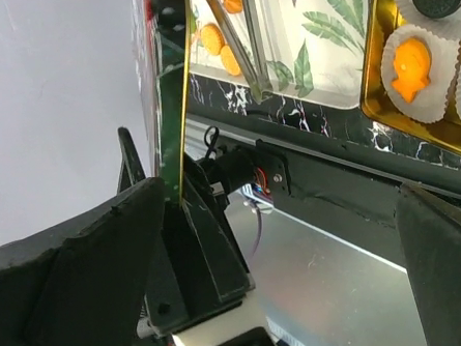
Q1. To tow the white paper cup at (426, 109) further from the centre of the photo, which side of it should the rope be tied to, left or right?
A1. right

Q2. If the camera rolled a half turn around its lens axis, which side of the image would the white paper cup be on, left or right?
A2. left

